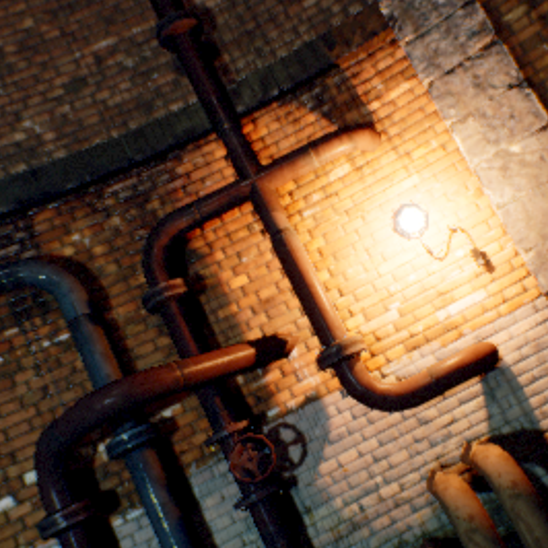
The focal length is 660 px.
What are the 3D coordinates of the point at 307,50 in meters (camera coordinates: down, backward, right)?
(-1.88, -5.63, 0.32)

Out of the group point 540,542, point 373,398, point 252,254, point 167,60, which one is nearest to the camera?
point 540,542

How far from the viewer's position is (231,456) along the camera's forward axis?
4689 millimetres

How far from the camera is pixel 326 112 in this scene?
5615 mm

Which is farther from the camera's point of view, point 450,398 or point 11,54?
point 11,54

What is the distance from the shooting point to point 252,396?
5233 mm

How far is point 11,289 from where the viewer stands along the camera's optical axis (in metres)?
5.12

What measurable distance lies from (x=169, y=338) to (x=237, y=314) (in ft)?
1.87

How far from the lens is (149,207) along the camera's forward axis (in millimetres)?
5691

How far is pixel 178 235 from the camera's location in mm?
5285

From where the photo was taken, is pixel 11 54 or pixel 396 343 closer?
pixel 396 343

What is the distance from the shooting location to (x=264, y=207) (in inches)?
203

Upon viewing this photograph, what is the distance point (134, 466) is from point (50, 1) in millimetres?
4212

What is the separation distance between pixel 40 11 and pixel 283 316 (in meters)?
3.54

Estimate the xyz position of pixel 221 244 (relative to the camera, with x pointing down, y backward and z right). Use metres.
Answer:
(-0.24, -5.56, -0.41)

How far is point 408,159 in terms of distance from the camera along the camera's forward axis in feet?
17.6

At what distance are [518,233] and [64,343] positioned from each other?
3.60 m

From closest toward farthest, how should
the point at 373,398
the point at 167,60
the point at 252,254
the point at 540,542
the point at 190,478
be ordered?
the point at 540,542, the point at 373,398, the point at 190,478, the point at 252,254, the point at 167,60

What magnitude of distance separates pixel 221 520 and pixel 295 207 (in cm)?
254

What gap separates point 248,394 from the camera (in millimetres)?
5241

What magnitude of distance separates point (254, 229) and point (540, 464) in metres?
2.93

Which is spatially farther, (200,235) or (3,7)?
(3,7)

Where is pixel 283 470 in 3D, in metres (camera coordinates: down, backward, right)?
(1.53, -5.07, 0.09)
